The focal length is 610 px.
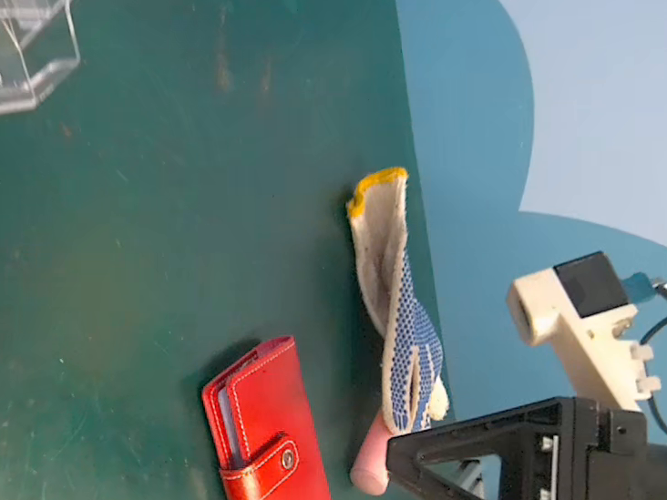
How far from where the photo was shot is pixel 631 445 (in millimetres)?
288

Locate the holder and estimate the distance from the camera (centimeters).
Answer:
[270,456], 31.5 centimeters

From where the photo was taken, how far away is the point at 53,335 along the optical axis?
0.22 m

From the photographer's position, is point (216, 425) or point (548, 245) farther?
point (548, 245)

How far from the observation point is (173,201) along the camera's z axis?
0.30 m

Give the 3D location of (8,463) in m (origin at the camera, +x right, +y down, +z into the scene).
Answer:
(-0.116, 0.072, 0.197)

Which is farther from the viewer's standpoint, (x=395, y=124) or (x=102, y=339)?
(x=395, y=124)

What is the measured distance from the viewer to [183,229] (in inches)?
11.86

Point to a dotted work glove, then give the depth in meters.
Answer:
[395,305], 0.461 meters

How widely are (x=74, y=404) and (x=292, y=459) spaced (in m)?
0.14

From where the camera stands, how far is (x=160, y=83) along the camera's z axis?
0.979 feet

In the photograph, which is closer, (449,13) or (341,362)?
(341,362)

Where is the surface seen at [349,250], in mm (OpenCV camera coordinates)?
(8, 2, 475)

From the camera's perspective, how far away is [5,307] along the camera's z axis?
20.3 centimetres

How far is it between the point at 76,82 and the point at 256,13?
0.17m

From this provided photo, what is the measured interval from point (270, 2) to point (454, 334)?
394 millimetres

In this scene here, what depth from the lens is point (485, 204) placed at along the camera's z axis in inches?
26.03

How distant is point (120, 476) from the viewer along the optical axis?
0.24 meters

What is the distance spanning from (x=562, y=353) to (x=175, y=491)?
0.666 feet
